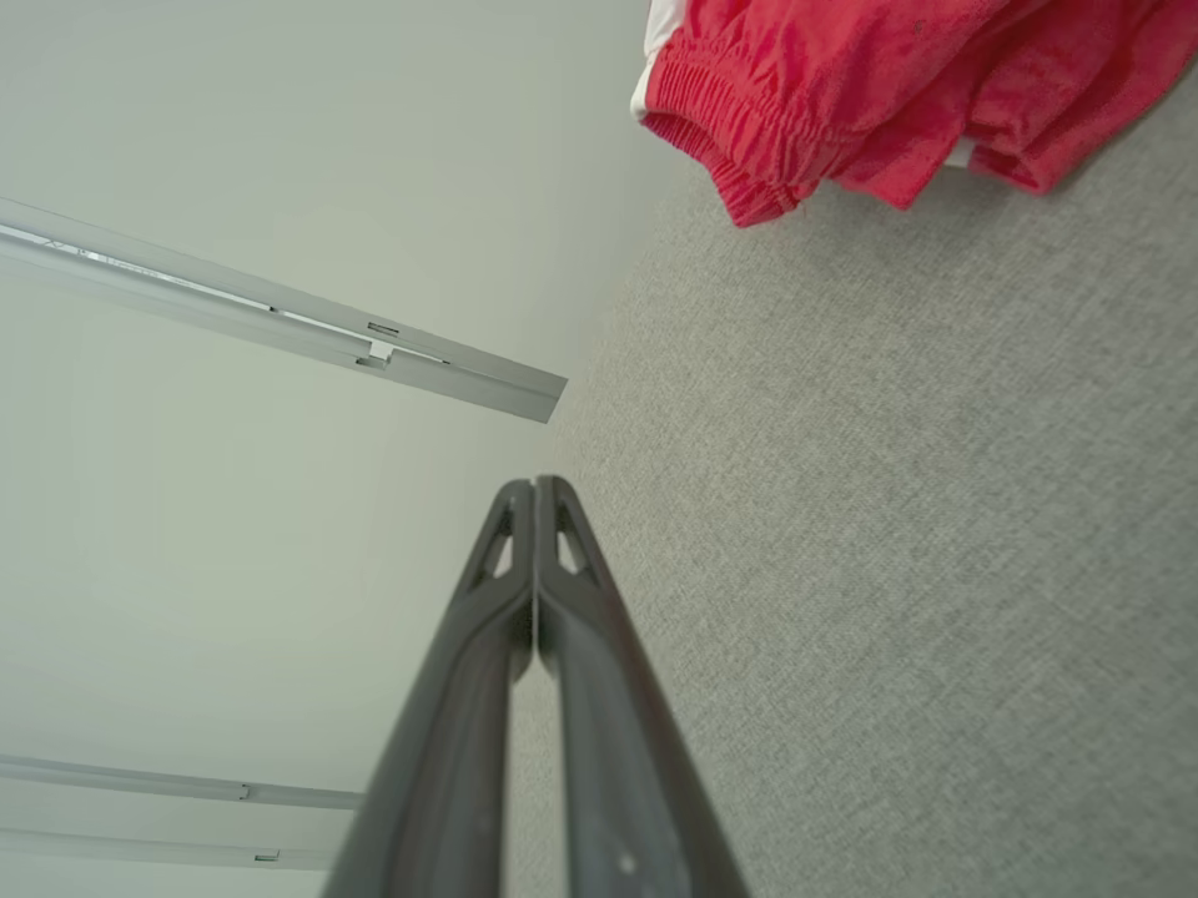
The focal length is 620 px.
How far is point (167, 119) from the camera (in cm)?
58.6
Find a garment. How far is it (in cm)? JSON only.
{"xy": [875, 89], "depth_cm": 13.6}
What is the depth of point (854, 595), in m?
0.168
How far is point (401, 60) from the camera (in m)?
0.575
